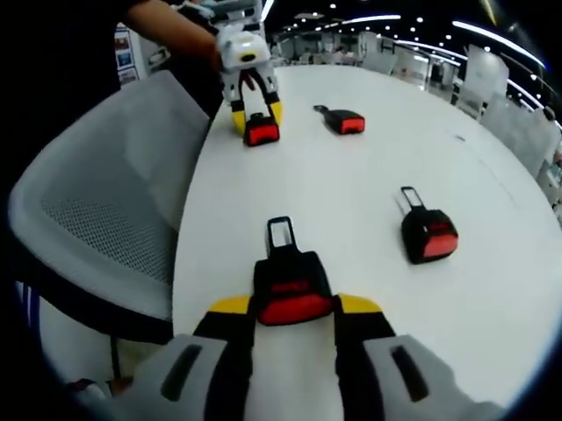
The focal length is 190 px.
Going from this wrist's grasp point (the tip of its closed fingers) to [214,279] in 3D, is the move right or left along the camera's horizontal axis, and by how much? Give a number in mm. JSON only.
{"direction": "left", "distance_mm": 64}

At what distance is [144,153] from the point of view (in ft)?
0.618

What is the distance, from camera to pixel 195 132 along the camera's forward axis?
32.8 centimetres

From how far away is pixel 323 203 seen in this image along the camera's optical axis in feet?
0.602

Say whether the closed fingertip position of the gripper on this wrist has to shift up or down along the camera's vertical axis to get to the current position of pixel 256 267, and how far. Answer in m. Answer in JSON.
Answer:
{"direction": "up", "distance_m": 0.024}

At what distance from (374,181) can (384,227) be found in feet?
0.220

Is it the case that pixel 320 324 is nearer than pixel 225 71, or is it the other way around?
pixel 320 324

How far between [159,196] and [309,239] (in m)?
0.197

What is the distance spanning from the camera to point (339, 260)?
0.143 m

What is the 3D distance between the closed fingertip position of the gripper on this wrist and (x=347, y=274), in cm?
4.6

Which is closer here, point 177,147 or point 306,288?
point 306,288

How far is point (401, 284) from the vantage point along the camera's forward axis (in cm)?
12.2

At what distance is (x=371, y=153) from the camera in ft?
0.782

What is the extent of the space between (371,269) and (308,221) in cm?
7.1

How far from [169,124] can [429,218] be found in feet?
1.283

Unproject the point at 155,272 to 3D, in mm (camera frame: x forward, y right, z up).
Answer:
(146, -132, -58)

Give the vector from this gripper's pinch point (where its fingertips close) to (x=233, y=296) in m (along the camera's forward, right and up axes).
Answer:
(0.005, -0.046, -0.001)

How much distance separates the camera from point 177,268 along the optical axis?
0.147 m

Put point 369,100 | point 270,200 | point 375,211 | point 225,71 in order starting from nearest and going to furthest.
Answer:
point 375,211
point 270,200
point 225,71
point 369,100

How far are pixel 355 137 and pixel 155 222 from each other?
312 mm

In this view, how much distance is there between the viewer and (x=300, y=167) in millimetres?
223

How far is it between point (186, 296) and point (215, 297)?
0.028 meters

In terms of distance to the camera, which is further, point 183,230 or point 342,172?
point 342,172

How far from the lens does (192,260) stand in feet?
0.498

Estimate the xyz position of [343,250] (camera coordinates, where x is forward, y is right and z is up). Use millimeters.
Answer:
(148, 47, -30)

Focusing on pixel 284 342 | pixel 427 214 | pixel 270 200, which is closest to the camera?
pixel 284 342

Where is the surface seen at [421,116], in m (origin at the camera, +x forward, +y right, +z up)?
(0.369, 0.386, 0.283)
